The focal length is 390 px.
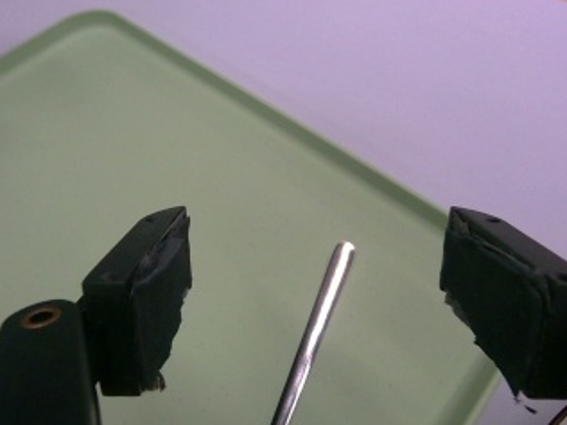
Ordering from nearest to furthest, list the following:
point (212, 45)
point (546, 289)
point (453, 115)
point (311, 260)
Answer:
1. point (546, 289)
2. point (311, 260)
3. point (453, 115)
4. point (212, 45)

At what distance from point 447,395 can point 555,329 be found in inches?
4.59

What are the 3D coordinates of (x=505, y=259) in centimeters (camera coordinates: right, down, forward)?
(4.4, 0.9, 7.8)

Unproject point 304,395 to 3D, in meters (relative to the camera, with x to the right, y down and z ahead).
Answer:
(0.009, 0.081, 0.171)

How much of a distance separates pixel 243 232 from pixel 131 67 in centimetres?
16.9

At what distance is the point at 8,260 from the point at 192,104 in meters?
0.145

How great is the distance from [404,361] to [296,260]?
0.069 metres

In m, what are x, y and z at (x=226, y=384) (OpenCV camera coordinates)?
(-0.026, 0.078, 0.177)

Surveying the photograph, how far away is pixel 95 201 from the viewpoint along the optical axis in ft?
0.764

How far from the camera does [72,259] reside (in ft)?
0.706

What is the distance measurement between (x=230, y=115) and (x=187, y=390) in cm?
16.5

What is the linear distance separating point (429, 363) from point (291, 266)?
78 mm

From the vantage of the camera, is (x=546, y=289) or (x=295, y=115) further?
(x=295, y=115)

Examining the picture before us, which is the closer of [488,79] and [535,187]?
[535,187]

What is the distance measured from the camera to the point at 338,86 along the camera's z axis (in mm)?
267

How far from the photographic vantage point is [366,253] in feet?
0.661

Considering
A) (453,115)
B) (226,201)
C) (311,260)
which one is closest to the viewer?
(311,260)

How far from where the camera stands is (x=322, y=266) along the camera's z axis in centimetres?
20.0

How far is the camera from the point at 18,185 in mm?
244

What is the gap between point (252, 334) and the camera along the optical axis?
18.7 centimetres

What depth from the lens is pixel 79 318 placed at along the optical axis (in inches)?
2.57

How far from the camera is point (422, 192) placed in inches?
8.63

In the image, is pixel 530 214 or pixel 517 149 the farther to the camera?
pixel 517 149
